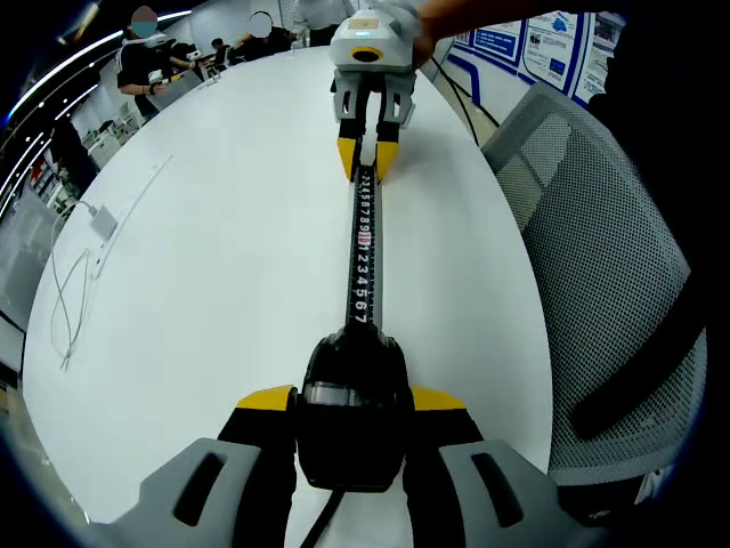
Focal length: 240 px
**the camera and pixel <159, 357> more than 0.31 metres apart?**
No.

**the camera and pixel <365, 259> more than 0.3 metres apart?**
No.

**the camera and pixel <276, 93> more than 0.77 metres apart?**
No.

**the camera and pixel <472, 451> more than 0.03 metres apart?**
Yes.

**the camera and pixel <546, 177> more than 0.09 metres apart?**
Yes.

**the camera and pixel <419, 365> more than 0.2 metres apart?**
No.

